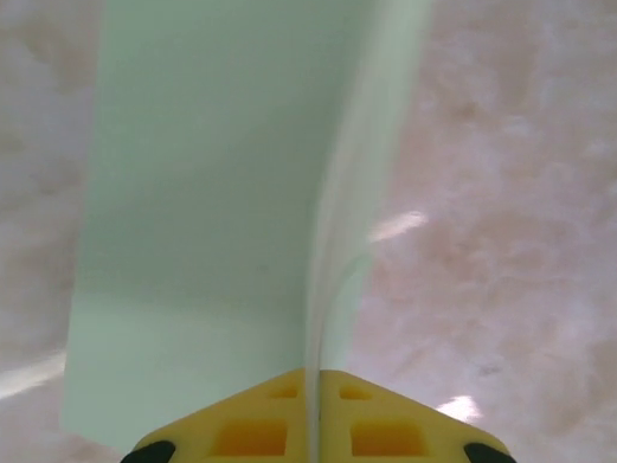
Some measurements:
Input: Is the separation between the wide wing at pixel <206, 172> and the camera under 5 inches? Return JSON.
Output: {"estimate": false}
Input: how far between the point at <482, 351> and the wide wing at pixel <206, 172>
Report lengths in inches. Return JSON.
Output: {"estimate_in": 7}
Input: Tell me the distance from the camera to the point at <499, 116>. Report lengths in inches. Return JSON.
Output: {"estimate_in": 11}
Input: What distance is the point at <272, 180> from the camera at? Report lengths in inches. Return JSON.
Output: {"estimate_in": 9}
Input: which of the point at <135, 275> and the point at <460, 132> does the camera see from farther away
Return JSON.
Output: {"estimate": "point at <460, 132>"}
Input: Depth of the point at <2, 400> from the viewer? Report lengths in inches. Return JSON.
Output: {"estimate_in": 8}
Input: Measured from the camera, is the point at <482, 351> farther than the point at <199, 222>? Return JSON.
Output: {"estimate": true}
